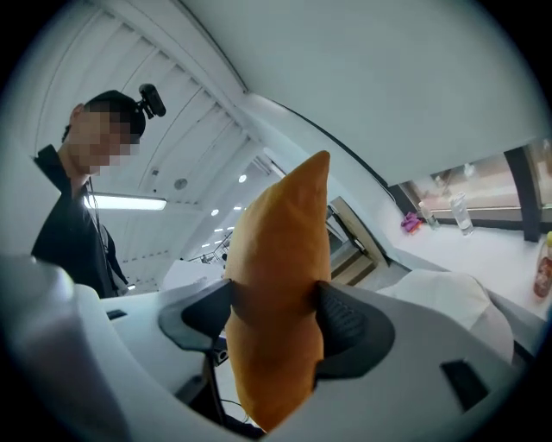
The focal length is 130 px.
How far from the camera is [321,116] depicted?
2.760 feet

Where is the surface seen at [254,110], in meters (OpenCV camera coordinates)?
(-0.222, -1.187, 1.182)

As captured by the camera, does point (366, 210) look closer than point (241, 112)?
Yes

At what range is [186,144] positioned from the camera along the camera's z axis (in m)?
1.523

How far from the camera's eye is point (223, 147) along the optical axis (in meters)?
2.078

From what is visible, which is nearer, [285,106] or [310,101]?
[310,101]

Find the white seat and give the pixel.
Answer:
[441, 298]

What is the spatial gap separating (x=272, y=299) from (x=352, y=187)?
3.651 ft

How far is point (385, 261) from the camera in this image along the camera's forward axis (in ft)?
3.936

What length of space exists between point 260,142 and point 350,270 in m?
2.719

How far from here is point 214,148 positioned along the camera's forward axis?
6.400 ft

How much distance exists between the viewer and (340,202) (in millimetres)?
1427

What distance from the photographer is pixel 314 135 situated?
3.310 feet

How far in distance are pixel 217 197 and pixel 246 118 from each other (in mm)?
1635

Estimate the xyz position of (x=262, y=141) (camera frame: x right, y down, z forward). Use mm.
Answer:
(-237, -1482, 2263)

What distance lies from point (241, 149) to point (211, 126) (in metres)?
0.875

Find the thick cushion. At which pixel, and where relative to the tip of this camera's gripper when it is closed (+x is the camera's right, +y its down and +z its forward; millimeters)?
[279, 284], offset (10, -12, -30)

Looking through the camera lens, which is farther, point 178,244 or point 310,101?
point 178,244

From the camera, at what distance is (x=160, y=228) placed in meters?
2.317
